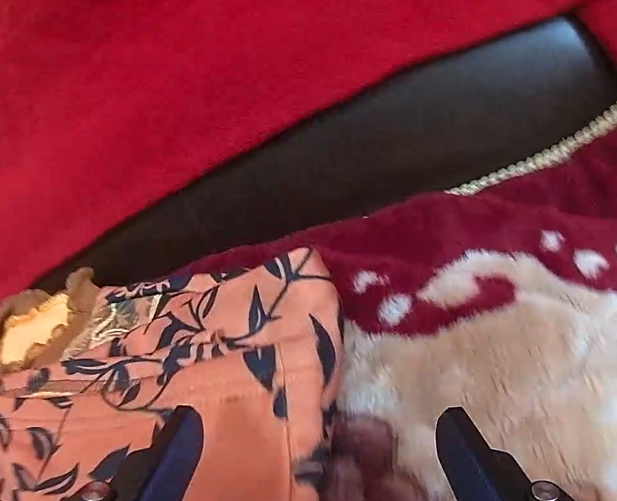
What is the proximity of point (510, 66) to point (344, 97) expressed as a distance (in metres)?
0.108

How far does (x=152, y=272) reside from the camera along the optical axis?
11.67 inches

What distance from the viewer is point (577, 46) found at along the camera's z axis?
7.58 inches

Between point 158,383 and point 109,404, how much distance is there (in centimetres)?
3.3

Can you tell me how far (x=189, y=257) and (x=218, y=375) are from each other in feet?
0.480

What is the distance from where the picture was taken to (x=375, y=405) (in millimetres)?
153

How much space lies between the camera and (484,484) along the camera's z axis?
73 mm

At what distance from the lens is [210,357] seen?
16.6cm

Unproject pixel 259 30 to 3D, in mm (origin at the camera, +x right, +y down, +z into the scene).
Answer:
(-31, -141, 227)

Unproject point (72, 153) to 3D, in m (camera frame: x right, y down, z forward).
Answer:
(-0.188, -0.083, 0.277)

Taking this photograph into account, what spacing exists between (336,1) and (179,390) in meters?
0.233

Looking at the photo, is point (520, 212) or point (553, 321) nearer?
point (553, 321)

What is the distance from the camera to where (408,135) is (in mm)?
237

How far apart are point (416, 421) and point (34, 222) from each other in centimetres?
35.1

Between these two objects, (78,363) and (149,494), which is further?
(78,363)

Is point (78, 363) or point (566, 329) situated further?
point (78, 363)

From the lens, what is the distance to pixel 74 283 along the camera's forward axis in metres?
0.264

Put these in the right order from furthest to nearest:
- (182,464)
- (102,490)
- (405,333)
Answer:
(405,333)
(182,464)
(102,490)

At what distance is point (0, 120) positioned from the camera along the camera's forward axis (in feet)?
0.923

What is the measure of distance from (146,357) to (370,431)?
0.114m

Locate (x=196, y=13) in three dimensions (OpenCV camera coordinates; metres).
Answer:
(-0.075, -0.162, 0.228)

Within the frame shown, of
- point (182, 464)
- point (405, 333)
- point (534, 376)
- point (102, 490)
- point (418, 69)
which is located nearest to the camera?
point (102, 490)

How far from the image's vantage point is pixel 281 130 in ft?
0.813
